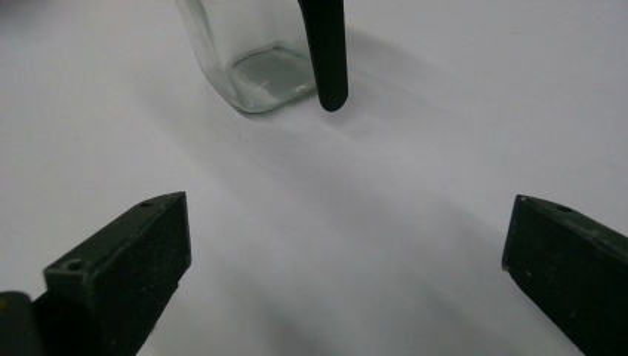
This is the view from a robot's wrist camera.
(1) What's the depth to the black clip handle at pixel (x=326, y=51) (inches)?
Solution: 5 in.
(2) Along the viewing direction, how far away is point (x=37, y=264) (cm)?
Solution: 14 cm.
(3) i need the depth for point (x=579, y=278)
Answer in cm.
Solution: 7 cm.
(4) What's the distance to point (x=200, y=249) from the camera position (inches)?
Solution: 5 in.
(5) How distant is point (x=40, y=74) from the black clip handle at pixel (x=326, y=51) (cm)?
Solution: 22 cm.
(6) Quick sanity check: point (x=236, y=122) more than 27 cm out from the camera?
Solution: No.
